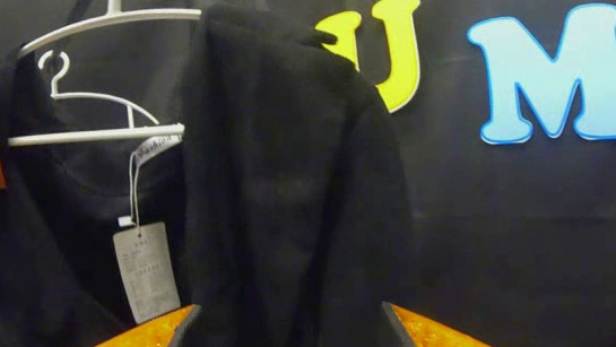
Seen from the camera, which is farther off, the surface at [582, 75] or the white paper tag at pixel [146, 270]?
The surface at [582, 75].
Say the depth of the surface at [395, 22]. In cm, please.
74.3 centimeters.
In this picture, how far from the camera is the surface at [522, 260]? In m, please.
0.635 meters.
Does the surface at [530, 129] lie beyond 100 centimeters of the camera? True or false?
False.
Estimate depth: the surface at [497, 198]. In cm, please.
66.2 centimeters.
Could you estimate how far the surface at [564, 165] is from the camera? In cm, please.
56.5 centimeters.
